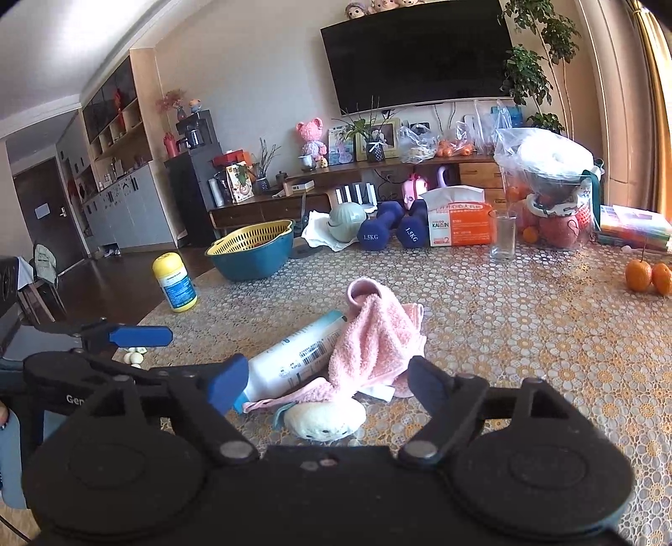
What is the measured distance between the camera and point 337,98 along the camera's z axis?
1.848 m

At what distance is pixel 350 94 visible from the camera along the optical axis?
1804 mm

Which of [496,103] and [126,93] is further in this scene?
[126,93]

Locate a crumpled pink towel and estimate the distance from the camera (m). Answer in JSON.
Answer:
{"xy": [374, 334], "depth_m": 0.294}

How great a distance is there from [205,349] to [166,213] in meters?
2.969

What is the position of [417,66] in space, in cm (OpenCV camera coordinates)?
(53.8, -134.5, 152.4)

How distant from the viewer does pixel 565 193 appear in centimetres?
40.7

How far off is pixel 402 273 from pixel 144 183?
3.252m

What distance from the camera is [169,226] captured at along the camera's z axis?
9.586ft

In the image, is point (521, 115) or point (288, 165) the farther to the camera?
point (288, 165)

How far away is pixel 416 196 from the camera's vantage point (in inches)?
67.86

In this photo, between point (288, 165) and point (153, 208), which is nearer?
point (288, 165)

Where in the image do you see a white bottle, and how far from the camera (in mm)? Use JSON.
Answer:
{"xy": [294, 357], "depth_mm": 318}

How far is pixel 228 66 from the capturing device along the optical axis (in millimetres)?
2080

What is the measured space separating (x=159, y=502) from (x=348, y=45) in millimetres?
2257

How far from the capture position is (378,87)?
5.594 ft

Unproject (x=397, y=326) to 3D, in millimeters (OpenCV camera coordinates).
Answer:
(69, 41, 310)

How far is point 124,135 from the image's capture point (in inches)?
103.64

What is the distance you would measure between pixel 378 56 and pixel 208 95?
160.5 centimetres
